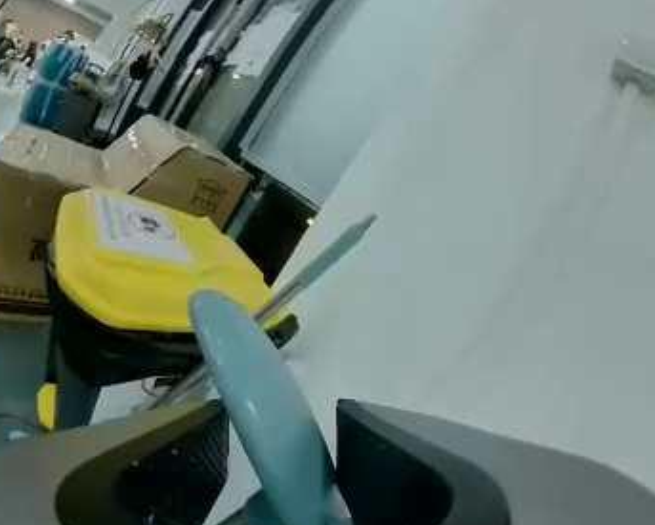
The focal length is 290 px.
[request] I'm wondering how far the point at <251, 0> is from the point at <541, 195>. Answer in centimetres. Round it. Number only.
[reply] 207
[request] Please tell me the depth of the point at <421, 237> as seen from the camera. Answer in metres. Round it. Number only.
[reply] 0.43
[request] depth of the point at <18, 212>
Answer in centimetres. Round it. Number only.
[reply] 44
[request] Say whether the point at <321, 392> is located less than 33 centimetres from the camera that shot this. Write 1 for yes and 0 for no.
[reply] 0
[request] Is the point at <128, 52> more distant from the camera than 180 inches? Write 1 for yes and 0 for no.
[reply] 0
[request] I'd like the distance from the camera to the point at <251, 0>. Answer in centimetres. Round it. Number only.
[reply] 144
